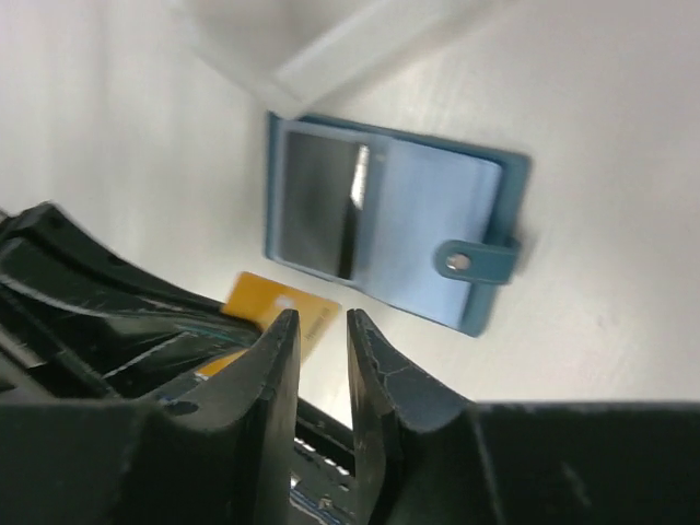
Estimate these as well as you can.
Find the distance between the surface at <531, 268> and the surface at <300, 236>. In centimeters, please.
Around 14.2 centimetres

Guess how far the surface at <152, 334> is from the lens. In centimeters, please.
Around 22.8 centimetres

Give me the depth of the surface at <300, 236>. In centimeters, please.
Around 31.1 centimetres

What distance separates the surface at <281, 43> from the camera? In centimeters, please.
Around 27.4 centimetres

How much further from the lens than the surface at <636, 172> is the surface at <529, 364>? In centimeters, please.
Around 5.4 centimetres

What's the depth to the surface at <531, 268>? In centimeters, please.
Around 25.1 centimetres

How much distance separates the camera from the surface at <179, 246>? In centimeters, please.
Around 38.7 centimetres

